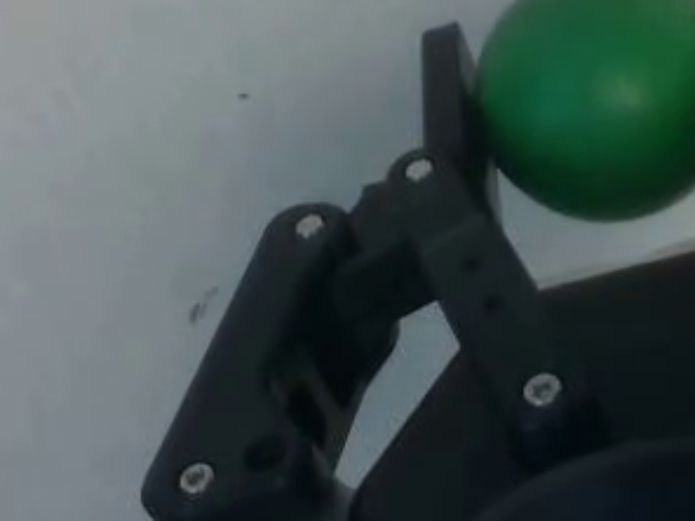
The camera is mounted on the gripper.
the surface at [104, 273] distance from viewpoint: 41 cm.
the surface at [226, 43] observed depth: 36 cm.
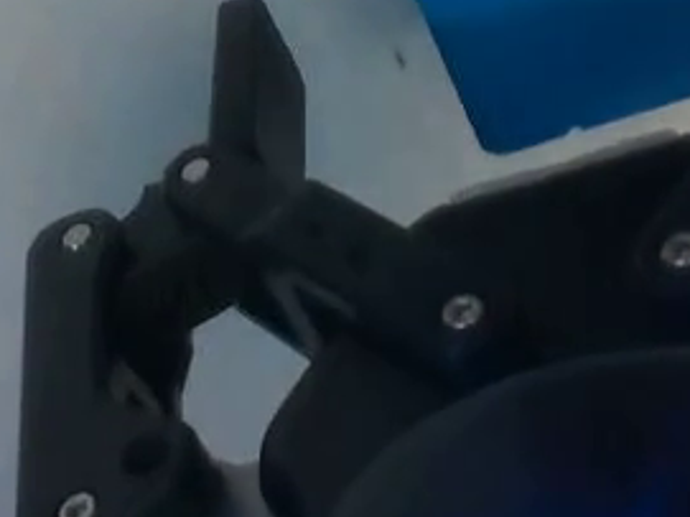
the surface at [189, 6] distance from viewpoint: 30 cm.
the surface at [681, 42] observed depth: 24 cm.
